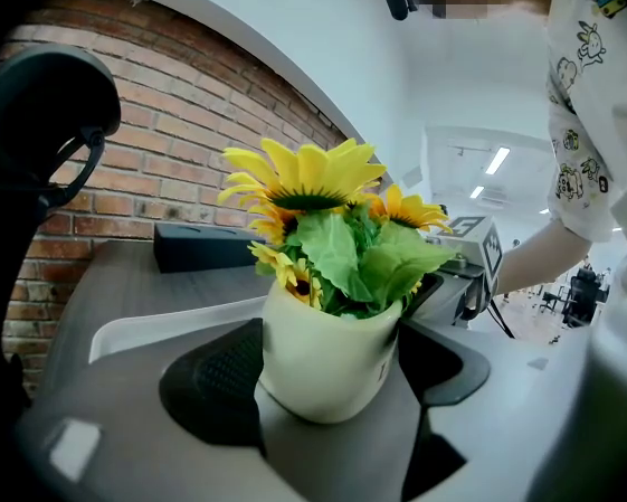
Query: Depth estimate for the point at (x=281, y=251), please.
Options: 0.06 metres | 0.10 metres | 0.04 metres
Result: 0.10 metres
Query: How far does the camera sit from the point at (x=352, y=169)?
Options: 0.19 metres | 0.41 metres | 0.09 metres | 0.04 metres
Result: 0.09 metres
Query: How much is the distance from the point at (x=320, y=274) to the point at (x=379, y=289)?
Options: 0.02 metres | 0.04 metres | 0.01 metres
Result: 0.04 metres
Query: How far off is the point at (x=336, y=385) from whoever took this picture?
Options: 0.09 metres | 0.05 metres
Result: 0.09 metres
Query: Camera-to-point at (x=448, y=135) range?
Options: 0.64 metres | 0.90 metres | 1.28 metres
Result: 1.28 metres
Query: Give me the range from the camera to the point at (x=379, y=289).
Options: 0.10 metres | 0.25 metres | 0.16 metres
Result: 0.10 metres
